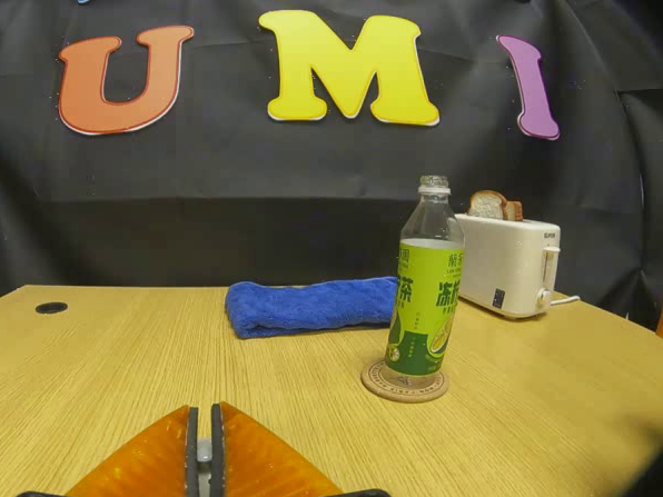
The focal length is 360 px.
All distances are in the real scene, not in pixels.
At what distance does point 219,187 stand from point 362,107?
0.33 meters

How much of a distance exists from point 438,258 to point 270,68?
557 millimetres

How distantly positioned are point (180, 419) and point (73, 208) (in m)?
0.64

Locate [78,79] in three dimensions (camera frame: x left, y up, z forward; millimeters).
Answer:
(503, 443, 548)

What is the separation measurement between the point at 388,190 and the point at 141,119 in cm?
49.8

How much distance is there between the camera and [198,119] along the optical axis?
598mm

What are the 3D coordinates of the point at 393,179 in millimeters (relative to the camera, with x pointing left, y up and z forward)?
(-123, 144, 660)

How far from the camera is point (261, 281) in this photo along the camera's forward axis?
646mm

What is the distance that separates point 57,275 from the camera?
0.58m

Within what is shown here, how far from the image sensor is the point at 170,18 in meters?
0.58

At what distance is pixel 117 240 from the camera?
0.58 metres

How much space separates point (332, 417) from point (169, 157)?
0.57 metres

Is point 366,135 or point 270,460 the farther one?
point 366,135

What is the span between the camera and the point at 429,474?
185mm

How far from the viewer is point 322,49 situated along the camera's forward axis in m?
0.62

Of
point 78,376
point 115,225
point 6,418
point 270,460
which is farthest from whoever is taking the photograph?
point 115,225

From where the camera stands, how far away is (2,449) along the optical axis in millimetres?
121

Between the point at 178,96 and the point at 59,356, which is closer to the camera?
the point at 59,356

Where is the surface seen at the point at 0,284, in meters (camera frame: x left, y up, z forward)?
(0.738, -0.089, 0.544)

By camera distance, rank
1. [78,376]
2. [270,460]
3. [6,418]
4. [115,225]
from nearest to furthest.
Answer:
1. [270,460]
2. [6,418]
3. [78,376]
4. [115,225]

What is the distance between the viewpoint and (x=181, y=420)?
0.12m

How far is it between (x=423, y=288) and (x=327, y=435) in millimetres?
148

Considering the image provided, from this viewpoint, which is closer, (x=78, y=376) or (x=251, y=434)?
(x=251, y=434)
